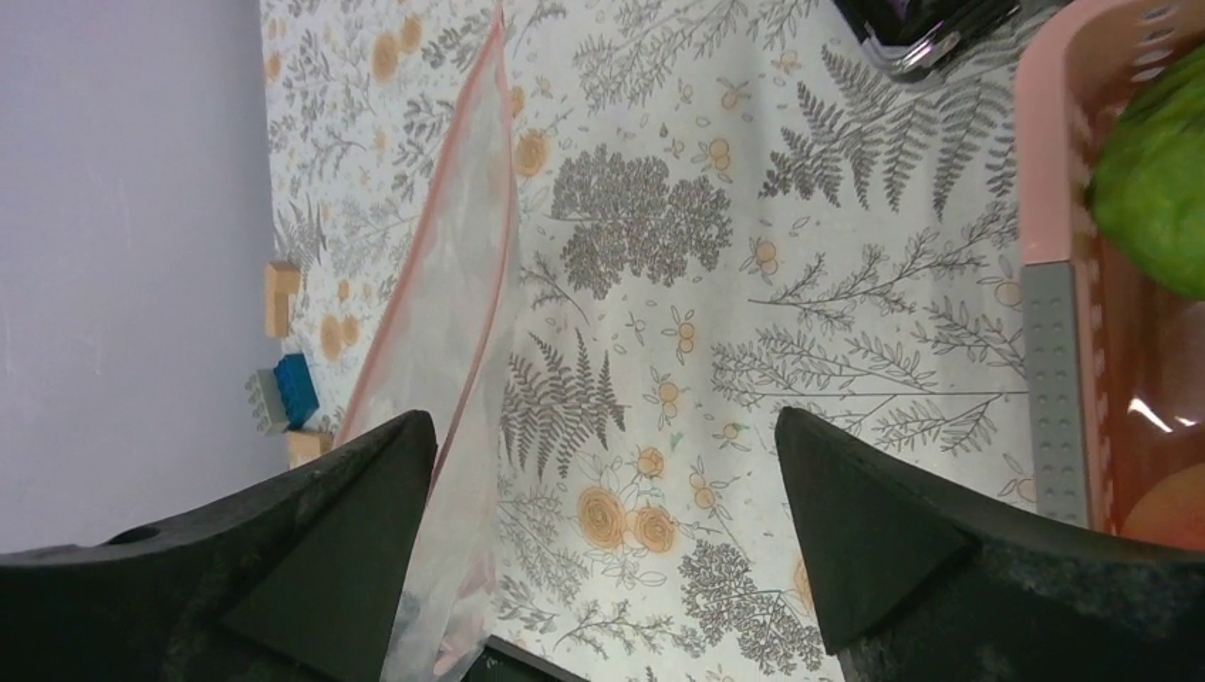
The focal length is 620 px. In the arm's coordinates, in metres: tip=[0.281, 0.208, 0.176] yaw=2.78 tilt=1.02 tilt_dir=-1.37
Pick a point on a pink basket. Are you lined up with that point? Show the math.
Pink basket: at (1114, 334)
Going straight down, the gripper lands at: (856, 367)
Offset right in the picture: about 0.090 m
Offset up in the picture: about 0.018 m
Picture right, in the arm's axes = (cos(yaw), sin(yaw)) = (cos(2.78), sin(2.78)) = (-0.935, 0.354)
Picture up, in the arm's axes = (-sin(yaw), cos(yaw)) = (-0.354, -0.935)
Move = offset right * picture right + offset up * picture up = 0.090 * (-0.935, 0.354) + 0.018 * (-0.354, -0.935) = (-0.091, 0.015) m
Target = tip + move = (0.281, 0.208) + (-0.091, 0.015) = (0.190, 0.223) m
Length of the move = sqrt((-0.091)^2 + 0.015^2) = 0.092 m
Lined up (within 0.02 m)? 0.092 >= 0.02, so no
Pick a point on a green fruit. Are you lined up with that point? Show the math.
Green fruit: at (1148, 176)
Going straight down, the gripper lands at: (856, 367)
Offset right in the picture: about 0.098 m
Offset up in the picture: about 0.061 m
Picture right, in the arm's axes = (cos(yaw), sin(yaw)) = (cos(2.78), sin(2.78)) = (-0.935, 0.354)
Picture up, in the arm's axes = (-sin(yaw), cos(yaw)) = (-0.354, -0.935)
Move = offset right * picture right + offset up * picture up = 0.098 * (-0.935, 0.354) + 0.061 * (-0.354, -0.935) = (-0.113, -0.022) m
Target = tip + move = (0.281, 0.208) + (-0.113, -0.022) = (0.168, 0.186) m
Length of the move = sqrt((-0.113)^2 + (-0.022)^2) = 0.115 m
Lined up (within 0.02 m)? 0.115 >= 0.02, so no
